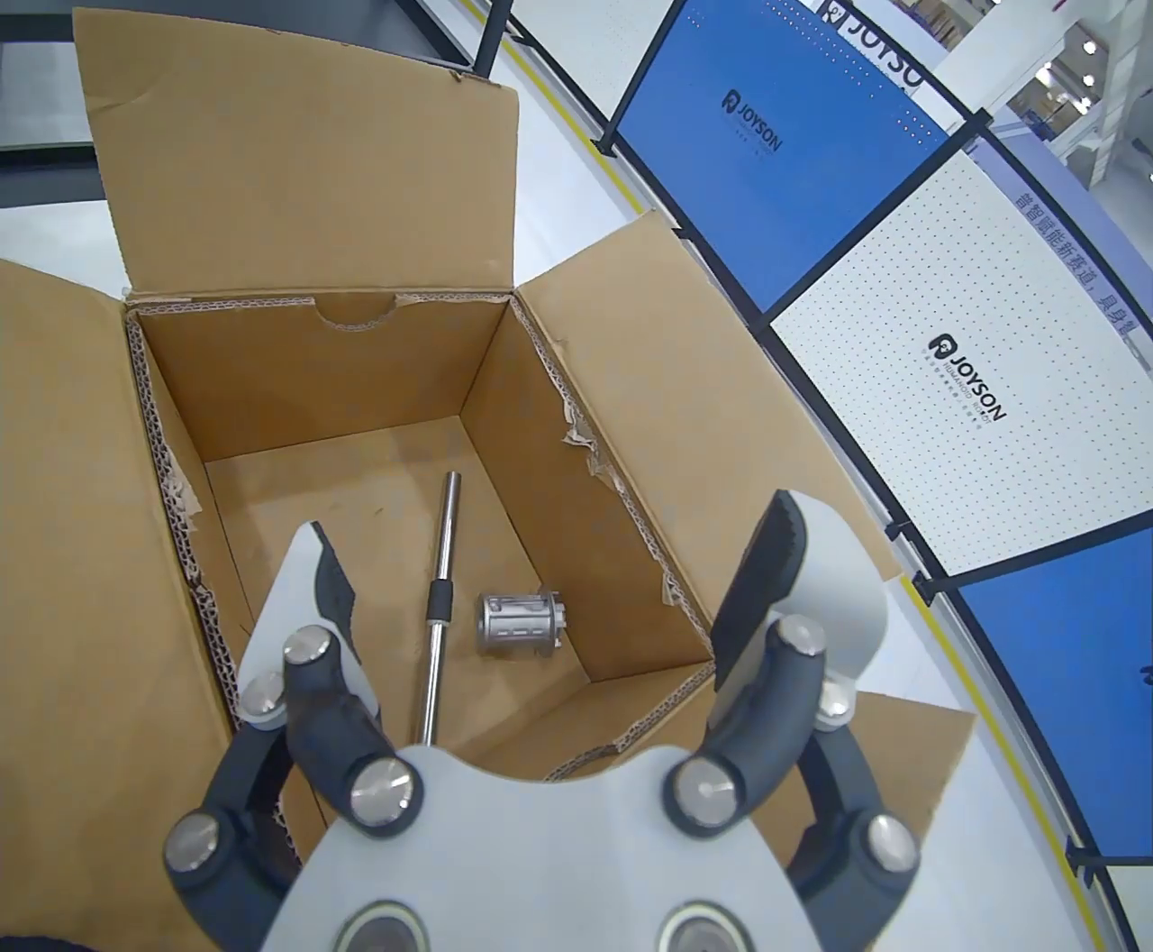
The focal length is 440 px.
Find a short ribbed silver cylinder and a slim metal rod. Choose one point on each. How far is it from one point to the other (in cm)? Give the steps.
Short ribbed silver cylinder: at (522, 626), depth ≈ 33.6 cm
Slim metal rod: at (440, 588), depth ≈ 33.2 cm
Offset in the image plane ≈ 6.7 cm
Depth offset = 33.6 - 33.2 = 0.4 cm
Total distance = √(offset in the image plane² + depth offset²) = √(6.7² + 0.4²) = 6.7 cm
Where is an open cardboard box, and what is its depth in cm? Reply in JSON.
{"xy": [297, 378], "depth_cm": 28.7}
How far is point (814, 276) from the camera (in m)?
1.82
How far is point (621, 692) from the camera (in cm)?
30.2
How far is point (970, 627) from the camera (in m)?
1.80
